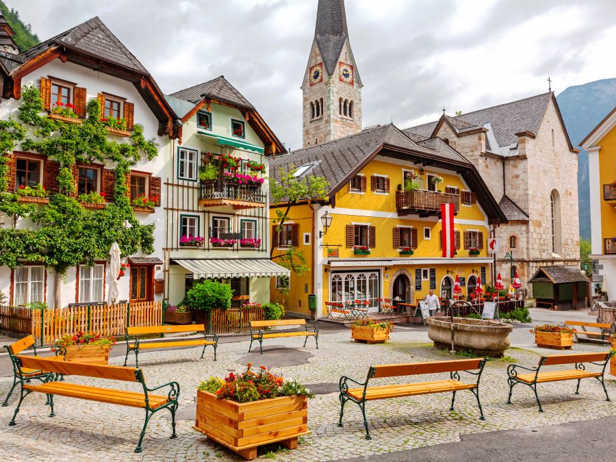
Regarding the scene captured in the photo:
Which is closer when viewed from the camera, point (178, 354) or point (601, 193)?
point (178, 354)

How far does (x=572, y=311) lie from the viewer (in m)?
34.7

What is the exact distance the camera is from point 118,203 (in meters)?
19.1

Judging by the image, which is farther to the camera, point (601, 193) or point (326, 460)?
point (601, 193)

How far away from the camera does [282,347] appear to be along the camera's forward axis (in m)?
15.2

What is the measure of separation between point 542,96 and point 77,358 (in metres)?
46.6

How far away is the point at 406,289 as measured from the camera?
29234mm

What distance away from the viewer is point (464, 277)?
32.5 m

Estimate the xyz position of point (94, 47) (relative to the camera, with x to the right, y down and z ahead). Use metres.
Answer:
(-8.27, -7.12, 18.93)

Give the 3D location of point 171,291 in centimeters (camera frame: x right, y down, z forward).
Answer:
(-580, 256, 2073)

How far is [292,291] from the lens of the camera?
26.2 m

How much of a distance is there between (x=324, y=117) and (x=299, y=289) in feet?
126

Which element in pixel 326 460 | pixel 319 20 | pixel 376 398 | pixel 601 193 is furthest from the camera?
pixel 319 20

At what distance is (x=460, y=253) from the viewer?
3267cm

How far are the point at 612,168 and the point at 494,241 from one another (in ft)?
30.1

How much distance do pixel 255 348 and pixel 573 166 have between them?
43.5 m

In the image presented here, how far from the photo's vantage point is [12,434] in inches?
267

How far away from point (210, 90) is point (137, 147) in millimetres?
4844

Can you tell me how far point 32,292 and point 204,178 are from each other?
836 cm

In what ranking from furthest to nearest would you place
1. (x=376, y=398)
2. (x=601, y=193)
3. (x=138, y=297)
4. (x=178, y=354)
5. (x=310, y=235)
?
(x=601, y=193)
(x=310, y=235)
(x=138, y=297)
(x=178, y=354)
(x=376, y=398)

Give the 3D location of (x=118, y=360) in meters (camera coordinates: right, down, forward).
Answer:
(-4.90, 3.34, 12.59)

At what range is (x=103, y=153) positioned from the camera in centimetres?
1889

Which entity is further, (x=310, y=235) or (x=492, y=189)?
(x=492, y=189)
